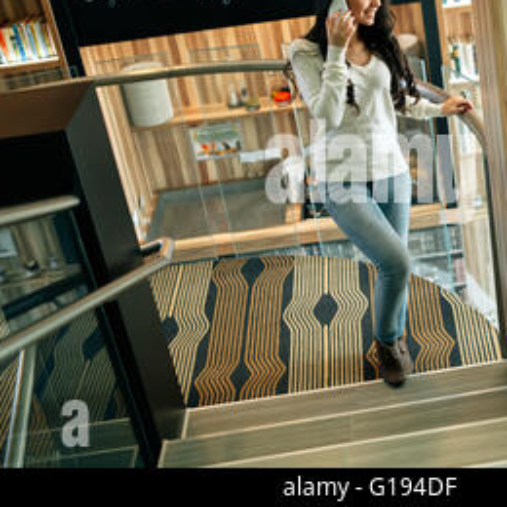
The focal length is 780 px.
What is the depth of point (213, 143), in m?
4.01
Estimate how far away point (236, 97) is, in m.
3.81
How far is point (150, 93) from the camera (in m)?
3.89
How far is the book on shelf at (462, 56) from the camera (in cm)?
544.5
